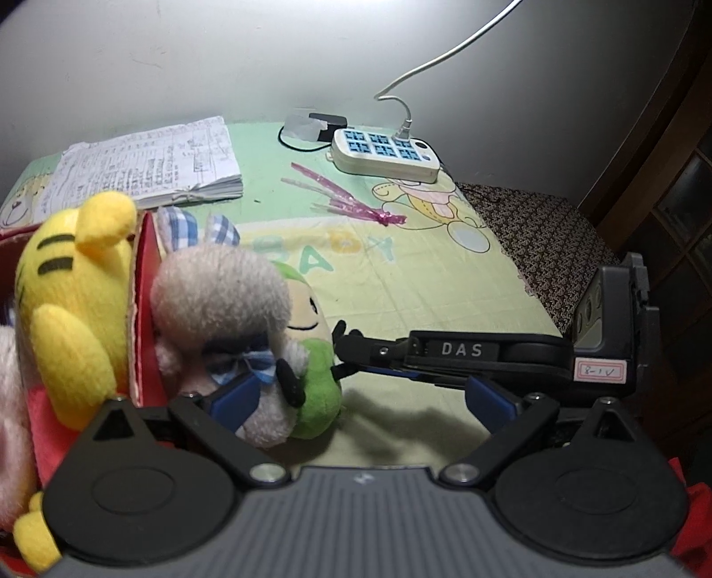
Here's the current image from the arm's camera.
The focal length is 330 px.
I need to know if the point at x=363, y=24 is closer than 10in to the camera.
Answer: No.
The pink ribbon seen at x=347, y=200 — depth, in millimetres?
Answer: 415mm.
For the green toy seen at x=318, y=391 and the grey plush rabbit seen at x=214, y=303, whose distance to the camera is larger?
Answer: The green toy.
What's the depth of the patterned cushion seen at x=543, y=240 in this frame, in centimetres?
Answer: 76.7cm.
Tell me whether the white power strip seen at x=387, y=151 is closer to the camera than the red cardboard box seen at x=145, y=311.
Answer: No.
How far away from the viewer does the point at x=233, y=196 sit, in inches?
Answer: 14.3in.
